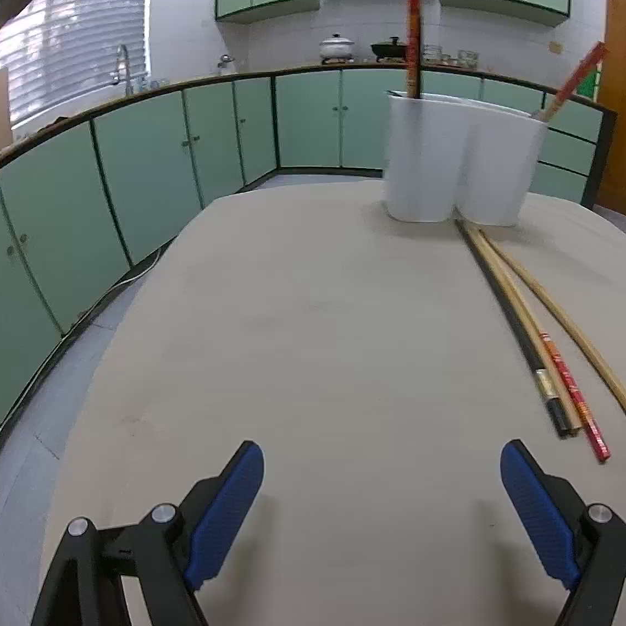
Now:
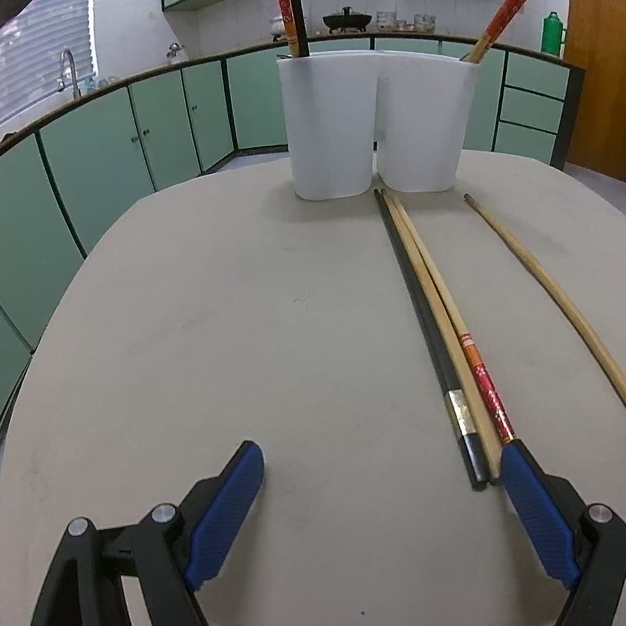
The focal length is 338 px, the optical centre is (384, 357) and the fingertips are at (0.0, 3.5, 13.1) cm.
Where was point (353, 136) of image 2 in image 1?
[445, 171]
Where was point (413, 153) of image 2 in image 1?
[488, 191]
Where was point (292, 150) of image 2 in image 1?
[391, 176]
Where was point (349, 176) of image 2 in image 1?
[437, 205]
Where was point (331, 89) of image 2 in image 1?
[434, 130]
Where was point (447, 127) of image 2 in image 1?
[518, 173]
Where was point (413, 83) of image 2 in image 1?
[497, 133]
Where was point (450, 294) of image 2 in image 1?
[526, 305]
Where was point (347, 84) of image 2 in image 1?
[447, 127]
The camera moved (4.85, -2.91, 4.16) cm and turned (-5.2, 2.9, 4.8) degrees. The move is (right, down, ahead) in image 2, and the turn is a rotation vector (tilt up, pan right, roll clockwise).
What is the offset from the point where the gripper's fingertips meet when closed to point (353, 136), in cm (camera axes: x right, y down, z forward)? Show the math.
Same point in image 1: (445, 171)
Lens distortion: too large to triangulate
Estimated depth ≈ 20.8 cm
Right of the camera ≈ -2.2 cm
Down from the camera ≈ -16.2 cm
From the fingertips = (right, down, depth) − fingertips = (-2.2, -16.2, 20.8) − (0.0, 3.5, 13.1) = (-2.2, -19.7, 7.7) cm
Between the fingers? no
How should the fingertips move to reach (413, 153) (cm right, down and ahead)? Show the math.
Same point in image 1: (488, 191)
Lens distortion: too large to triangulate
Estimated depth ≈ 23.0 cm
Right of the camera ≈ 2.3 cm
Down from the camera ≈ -16.0 cm
From the fingertips = (right, down, depth) − fingertips = (2.3, -16.0, 23.0) − (0.0, 3.5, 13.1) = (2.3, -19.5, 9.9) cm
Between the fingers? no
